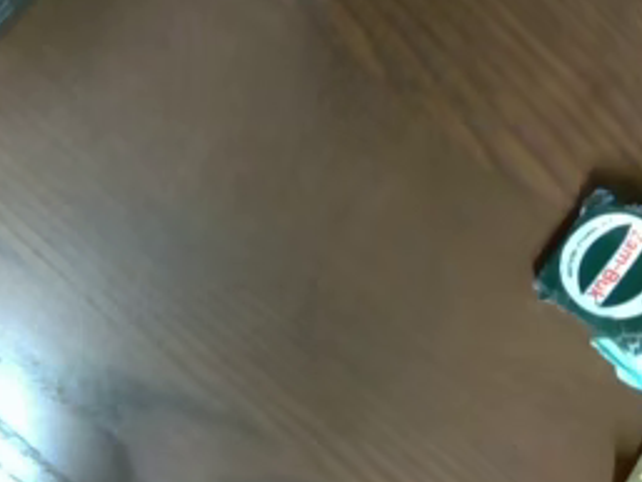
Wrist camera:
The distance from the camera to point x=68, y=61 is 15 inches.
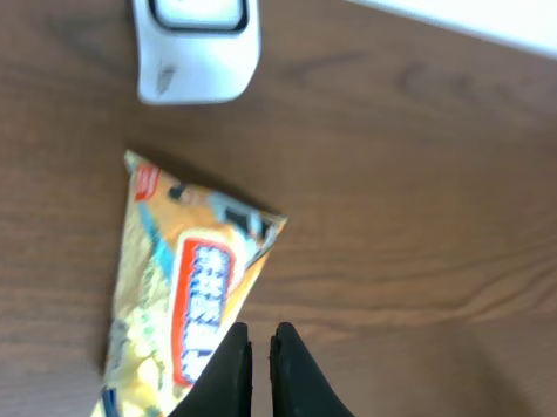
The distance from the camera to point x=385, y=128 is 15 inches.
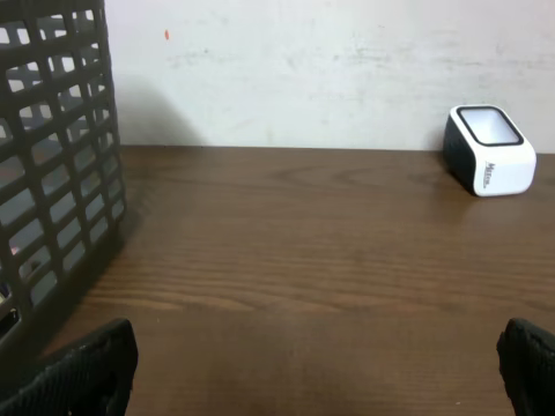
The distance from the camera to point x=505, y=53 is 20 inches.
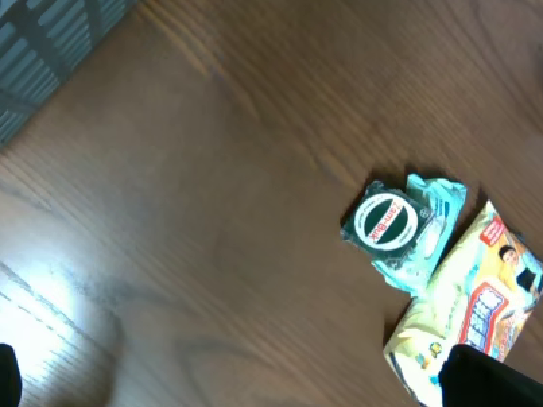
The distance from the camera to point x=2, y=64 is 8 inches.
